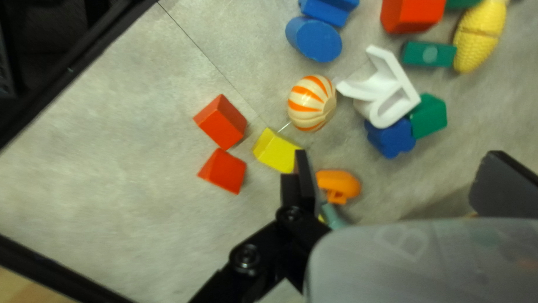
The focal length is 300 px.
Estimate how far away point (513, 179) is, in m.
0.13
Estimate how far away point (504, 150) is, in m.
0.41
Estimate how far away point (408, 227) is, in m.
0.08
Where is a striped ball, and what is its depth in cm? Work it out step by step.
Position in the image: (311, 103)
Edge pixels: (311, 132), (312, 75)
Apparent size = sqrt((312 - 311)^2 + (132 - 75)^2) = 57 px
Actual size ≈ 5.4 cm
Distance = focal length * actual size / apparent size = 300 * 5.4 / 57 = 28.4 cm
